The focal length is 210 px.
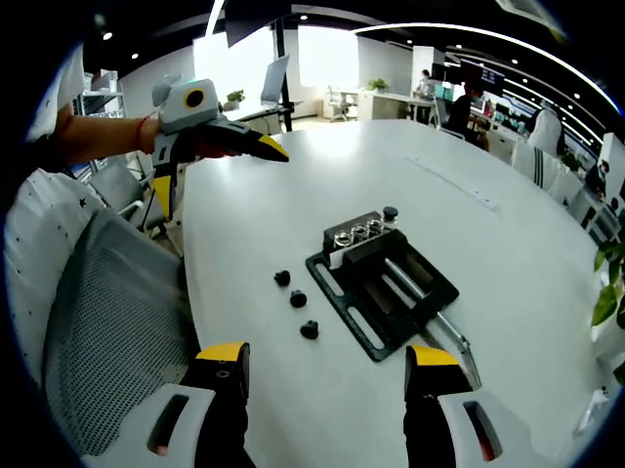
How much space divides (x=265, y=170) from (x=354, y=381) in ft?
1.579

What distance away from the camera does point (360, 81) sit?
383.8 cm

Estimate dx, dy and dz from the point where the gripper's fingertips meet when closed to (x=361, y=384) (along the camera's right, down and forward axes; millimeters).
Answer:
(33, 65, 38)

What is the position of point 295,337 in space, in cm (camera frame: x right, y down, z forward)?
(-2.8, 9.0, 20.0)

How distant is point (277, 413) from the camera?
0.475ft

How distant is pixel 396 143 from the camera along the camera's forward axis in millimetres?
614

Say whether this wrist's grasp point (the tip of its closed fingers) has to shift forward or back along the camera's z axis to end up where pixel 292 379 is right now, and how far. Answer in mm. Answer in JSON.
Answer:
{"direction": "forward", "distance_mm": 44}

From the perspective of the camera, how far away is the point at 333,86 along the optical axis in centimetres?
357.8

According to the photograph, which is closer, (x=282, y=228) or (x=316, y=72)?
(x=282, y=228)

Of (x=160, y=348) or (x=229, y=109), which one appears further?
(x=229, y=109)

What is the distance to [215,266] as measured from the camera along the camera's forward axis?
269 millimetres

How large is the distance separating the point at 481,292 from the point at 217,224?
435mm

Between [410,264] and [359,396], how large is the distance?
153 mm

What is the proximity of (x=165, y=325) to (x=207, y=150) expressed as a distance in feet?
0.808

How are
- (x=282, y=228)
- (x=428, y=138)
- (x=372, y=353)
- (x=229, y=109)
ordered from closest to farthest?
(x=372, y=353) → (x=282, y=228) → (x=428, y=138) → (x=229, y=109)

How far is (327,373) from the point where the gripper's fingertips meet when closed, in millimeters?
74

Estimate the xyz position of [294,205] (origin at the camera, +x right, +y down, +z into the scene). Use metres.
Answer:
(-0.050, -0.080, 0.361)

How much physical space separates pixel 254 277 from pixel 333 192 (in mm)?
224

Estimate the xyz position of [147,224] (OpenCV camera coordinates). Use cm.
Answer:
(-115.1, -16.9, 100.5)

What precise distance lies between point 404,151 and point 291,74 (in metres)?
4.570

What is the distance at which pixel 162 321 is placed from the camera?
0.614 feet

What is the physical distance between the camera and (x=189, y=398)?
67 millimetres

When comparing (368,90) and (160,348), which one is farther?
(368,90)

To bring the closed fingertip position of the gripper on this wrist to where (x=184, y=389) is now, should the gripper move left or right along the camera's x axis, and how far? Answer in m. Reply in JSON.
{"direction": "left", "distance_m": 0.077}

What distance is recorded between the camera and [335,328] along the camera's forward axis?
0.207m

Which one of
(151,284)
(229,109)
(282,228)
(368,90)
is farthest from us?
(368,90)

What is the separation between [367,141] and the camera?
61.4 centimetres
